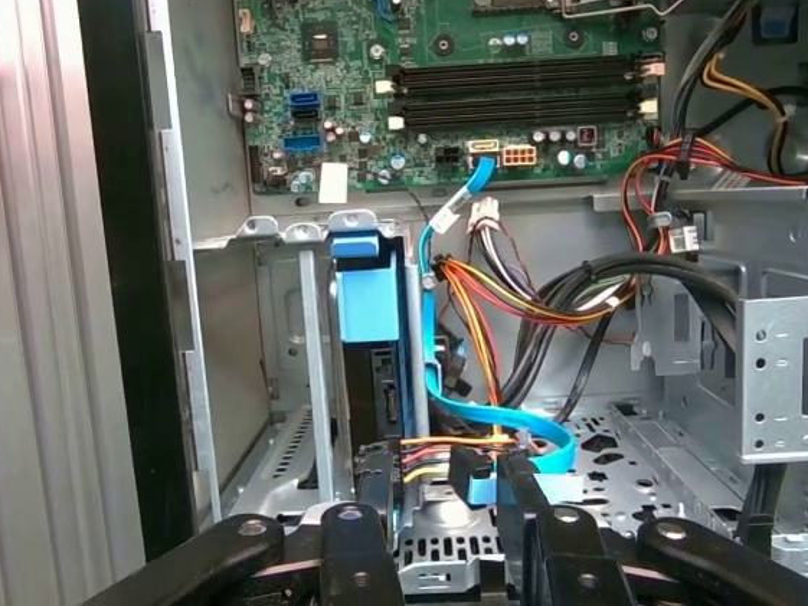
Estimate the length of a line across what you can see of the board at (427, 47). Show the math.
Real size ≈ 24.9 cm
Edge pixels: (239, 54), (659, 40)
Size in the image = √((659 − 239)² + (54 − 40)²) = 420 px
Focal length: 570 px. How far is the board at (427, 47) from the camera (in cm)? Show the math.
Distance from the camera = focal length × real size ÷ size in the image = 570 × 24.9 ÷ 420 = 33.8 cm
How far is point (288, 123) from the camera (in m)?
0.342
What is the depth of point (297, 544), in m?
0.105
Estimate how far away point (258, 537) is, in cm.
9.8
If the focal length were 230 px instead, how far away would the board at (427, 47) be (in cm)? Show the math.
Distance from the camera = focal length × real size ÷ size in the image = 230 × 24.9 ÷ 420 = 13.6 cm
